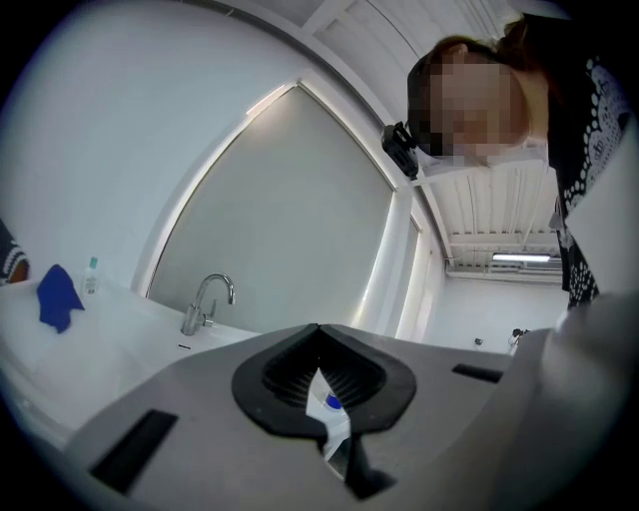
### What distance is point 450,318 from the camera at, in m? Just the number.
2.86

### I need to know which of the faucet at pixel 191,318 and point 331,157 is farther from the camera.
point 331,157

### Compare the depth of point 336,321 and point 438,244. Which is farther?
point 438,244

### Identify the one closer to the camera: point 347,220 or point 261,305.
point 261,305

